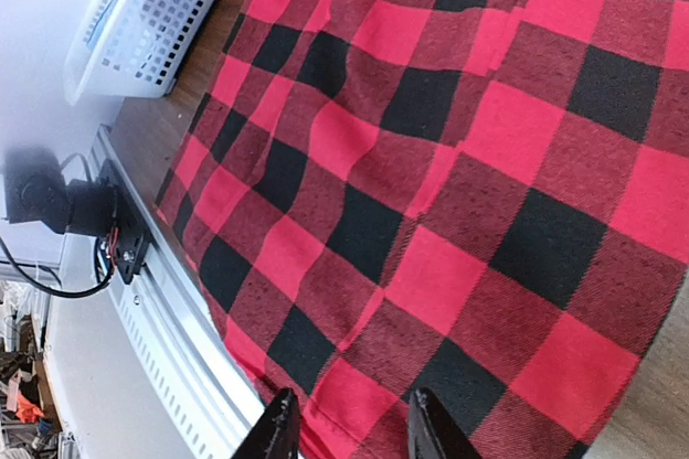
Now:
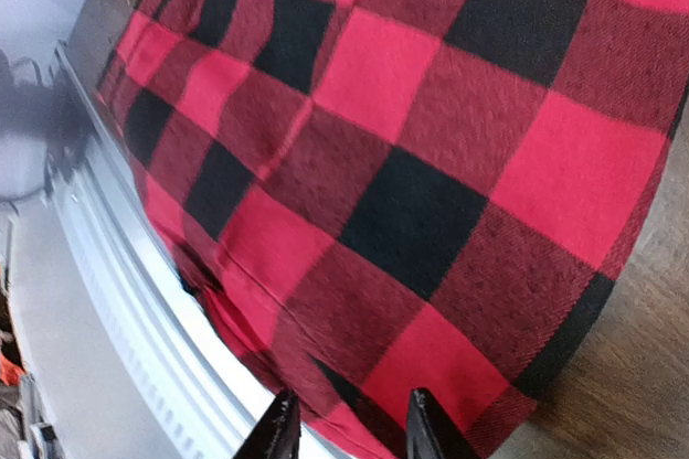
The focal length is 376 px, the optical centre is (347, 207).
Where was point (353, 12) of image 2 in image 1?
[417, 228]
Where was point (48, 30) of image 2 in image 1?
[90, 113]
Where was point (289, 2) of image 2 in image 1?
[359, 198]
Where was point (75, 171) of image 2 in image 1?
[135, 276]
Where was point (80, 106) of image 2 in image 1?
[134, 210]
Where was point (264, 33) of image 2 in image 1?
[335, 217]
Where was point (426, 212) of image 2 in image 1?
[467, 390]
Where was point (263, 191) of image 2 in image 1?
[343, 360]
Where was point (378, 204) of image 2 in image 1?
[433, 381]
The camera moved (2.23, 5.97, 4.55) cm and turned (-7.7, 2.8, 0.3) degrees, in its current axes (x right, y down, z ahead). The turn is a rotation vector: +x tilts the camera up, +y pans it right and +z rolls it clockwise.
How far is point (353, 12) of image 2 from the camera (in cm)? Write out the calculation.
Match in image 1: (417, 228)
Lens distortion: too large to triangulate
Depth by eye ≈ 13.2 cm
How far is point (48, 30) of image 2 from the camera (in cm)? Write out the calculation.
Match in image 1: (90, 113)
Lens distortion: too large to triangulate
Depth by eye ≈ 39.9 cm
